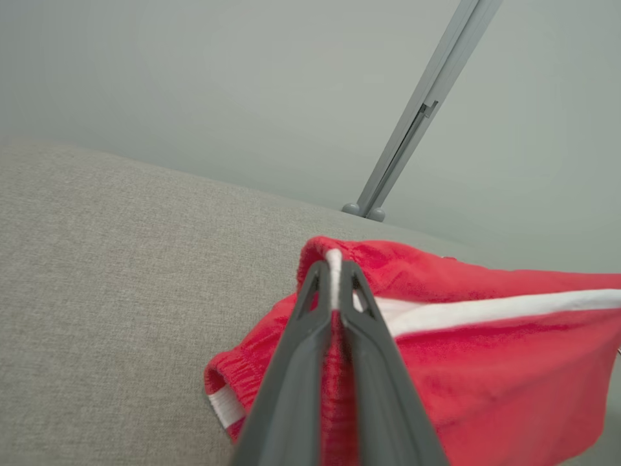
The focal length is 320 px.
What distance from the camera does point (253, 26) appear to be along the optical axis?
20.61 inches

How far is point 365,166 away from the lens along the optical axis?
0.688 metres

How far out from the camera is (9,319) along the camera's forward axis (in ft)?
0.595

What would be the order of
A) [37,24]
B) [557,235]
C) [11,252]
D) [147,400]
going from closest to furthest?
[147,400] → [11,252] → [37,24] → [557,235]

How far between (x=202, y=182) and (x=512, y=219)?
0.808 meters

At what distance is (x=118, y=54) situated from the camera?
1.737ft

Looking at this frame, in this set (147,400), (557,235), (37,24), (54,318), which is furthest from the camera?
(557,235)

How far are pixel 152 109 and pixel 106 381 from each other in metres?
0.533

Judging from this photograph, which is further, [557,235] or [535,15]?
[557,235]

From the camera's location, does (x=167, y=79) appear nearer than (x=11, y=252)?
No

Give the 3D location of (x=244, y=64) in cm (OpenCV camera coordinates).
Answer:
(-10.8, -28.4, 55.4)

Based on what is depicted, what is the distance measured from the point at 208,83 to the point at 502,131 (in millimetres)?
608

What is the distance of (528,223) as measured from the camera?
828mm

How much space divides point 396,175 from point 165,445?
0.662 meters

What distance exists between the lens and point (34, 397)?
156 mm

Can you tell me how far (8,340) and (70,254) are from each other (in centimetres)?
7.1

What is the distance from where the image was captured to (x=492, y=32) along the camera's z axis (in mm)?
553

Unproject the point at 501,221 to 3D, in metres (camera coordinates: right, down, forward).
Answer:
(0.525, -0.032, 0.818)

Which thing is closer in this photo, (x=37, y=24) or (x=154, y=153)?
(x=37, y=24)

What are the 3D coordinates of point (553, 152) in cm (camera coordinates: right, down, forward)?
(58.5, -19.6, 70.4)

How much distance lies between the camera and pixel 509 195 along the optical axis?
2.526 feet

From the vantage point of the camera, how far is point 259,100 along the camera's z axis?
1.938ft

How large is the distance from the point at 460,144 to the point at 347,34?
0.336 metres
